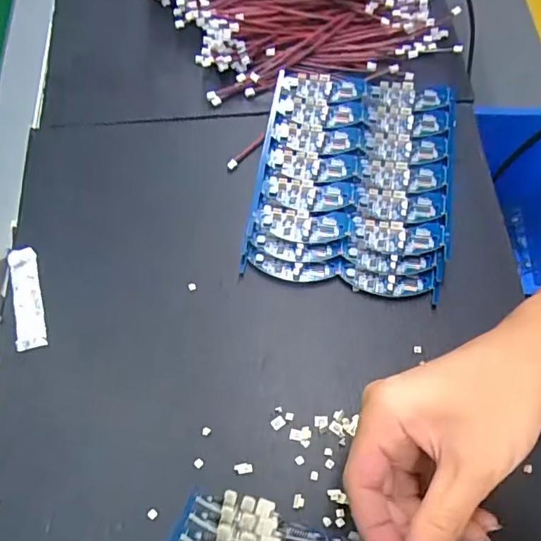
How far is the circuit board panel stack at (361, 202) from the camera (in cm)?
38.8
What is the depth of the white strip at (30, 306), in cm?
35.6
